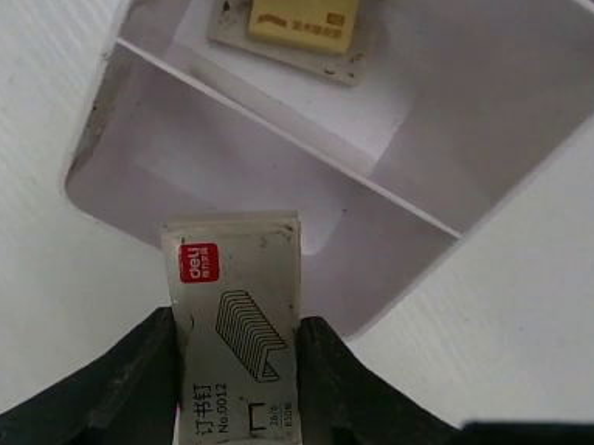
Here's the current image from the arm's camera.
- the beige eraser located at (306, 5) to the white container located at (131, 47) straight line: 3.0 in
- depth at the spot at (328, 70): 8.2 in
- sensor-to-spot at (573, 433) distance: 1.4 in
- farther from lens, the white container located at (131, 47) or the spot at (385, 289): the spot at (385, 289)
